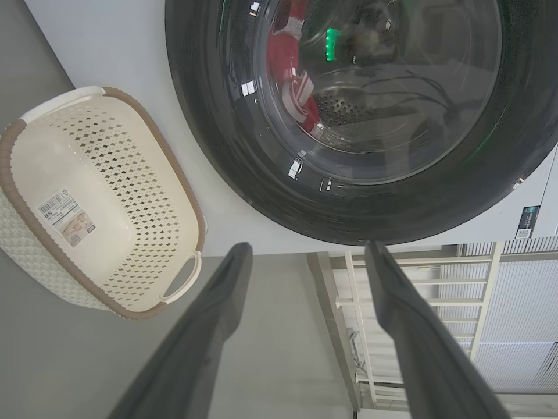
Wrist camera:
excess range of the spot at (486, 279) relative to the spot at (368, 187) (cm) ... 108.2
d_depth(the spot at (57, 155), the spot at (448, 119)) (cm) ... 8.5
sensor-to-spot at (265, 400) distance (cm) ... 98.6
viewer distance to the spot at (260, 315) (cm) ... 103.2
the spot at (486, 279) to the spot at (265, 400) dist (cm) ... 133.9
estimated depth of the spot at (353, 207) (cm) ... 42.1
